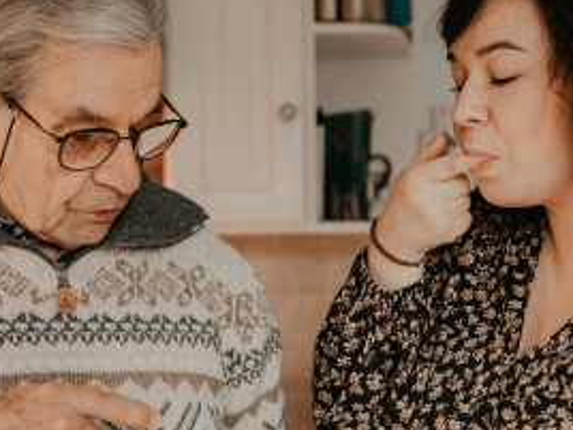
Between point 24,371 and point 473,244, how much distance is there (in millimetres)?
618

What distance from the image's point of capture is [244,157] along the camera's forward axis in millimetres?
2182

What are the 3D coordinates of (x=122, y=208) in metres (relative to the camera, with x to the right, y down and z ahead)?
(-0.18, -0.01, 1.15)

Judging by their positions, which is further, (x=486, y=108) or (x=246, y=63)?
(x=246, y=63)

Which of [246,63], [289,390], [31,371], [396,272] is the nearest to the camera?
[31,371]

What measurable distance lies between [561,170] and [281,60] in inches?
42.8

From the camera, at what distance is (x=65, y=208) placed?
1083 millimetres

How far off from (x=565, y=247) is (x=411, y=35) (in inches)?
51.6

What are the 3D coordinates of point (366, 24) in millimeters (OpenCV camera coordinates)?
(177, -418, 2267)

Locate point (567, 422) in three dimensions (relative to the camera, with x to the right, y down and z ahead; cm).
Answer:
(30, 22, 105)

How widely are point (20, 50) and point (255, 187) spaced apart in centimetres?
117

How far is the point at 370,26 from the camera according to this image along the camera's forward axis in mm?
2260

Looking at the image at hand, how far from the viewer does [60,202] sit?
3.52 ft

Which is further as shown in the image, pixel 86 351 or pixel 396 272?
pixel 396 272

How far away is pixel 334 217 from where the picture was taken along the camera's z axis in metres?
2.30

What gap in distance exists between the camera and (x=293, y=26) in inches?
85.9

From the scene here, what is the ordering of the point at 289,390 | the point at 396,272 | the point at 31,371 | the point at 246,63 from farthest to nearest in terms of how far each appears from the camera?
the point at 289,390, the point at 246,63, the point at 396,272, the point at 31,371

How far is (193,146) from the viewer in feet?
7.12

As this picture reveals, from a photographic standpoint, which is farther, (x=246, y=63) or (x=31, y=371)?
(x=246, y=63)

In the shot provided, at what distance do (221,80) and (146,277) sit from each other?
1.11 metres

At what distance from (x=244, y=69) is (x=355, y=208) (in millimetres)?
399

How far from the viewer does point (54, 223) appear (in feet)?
3.56

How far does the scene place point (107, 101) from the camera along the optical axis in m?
1.05
